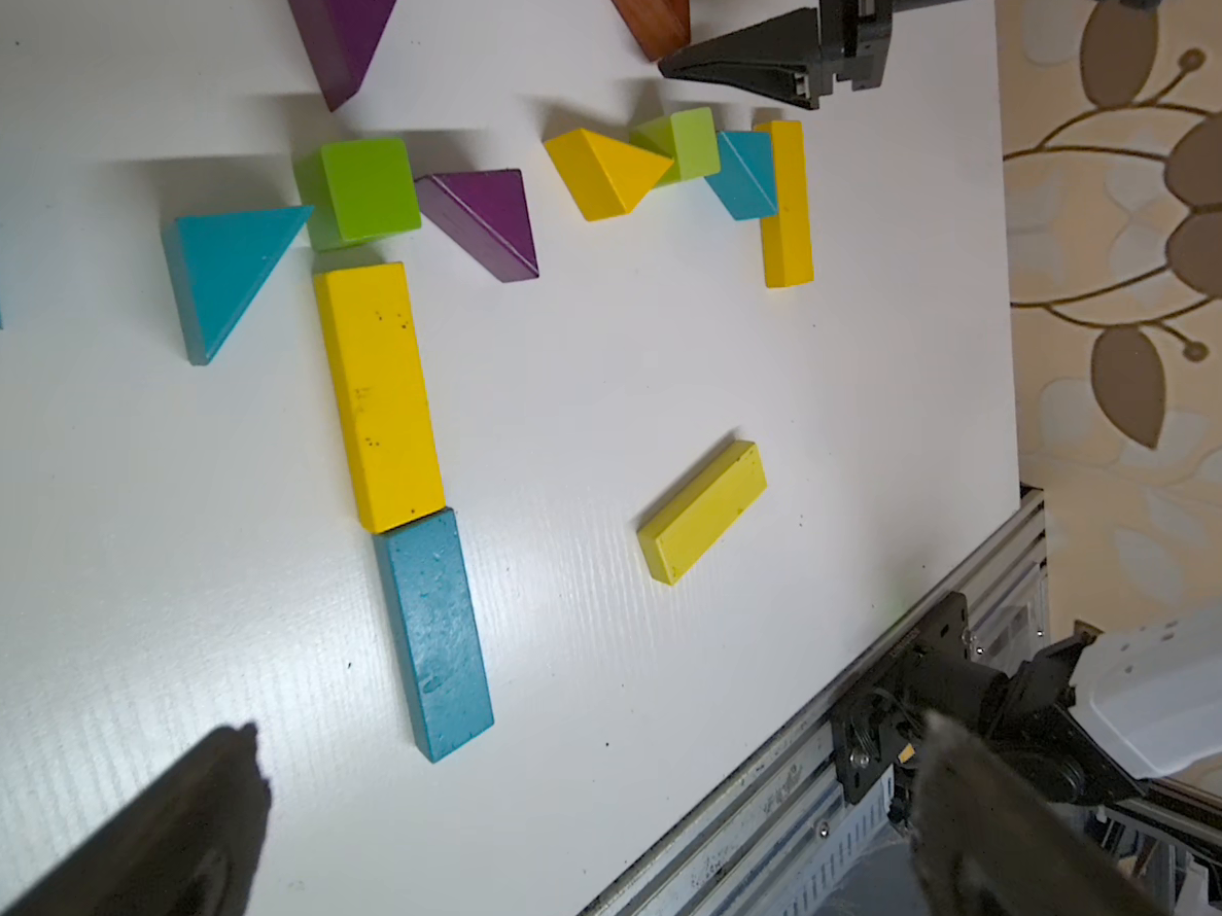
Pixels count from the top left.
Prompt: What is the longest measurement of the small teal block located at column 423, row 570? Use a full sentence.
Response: From one end to the other, the small teal block located at column 423, row 570 is roughly 8.8cm.

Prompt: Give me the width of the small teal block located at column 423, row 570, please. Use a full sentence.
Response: The breadth of the small teal block located at column 423, row 570 is about 3.1cm.

